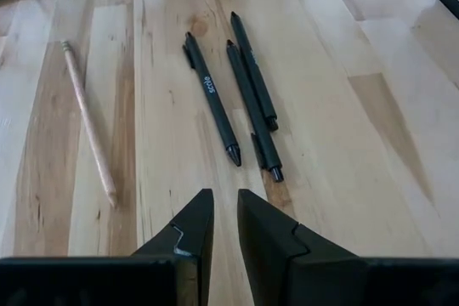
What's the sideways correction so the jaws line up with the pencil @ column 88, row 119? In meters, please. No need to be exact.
Estimate: 0.10 meters left.
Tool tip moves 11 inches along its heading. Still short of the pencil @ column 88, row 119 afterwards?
no
